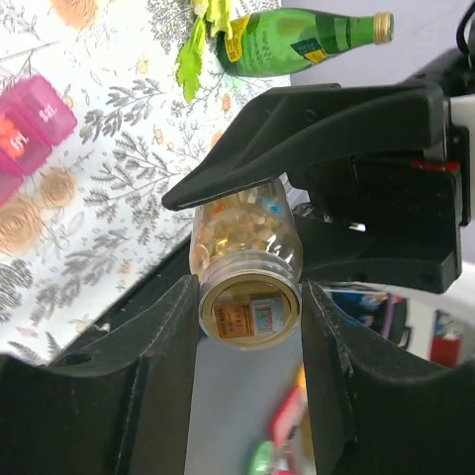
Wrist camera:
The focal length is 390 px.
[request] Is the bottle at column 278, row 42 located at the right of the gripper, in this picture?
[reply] Yes
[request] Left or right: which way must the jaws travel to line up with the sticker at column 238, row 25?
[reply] Left
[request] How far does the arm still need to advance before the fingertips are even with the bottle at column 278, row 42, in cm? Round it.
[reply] Around 34 centimetres
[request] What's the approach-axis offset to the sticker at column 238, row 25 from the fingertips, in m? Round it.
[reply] Around 0.37 metres
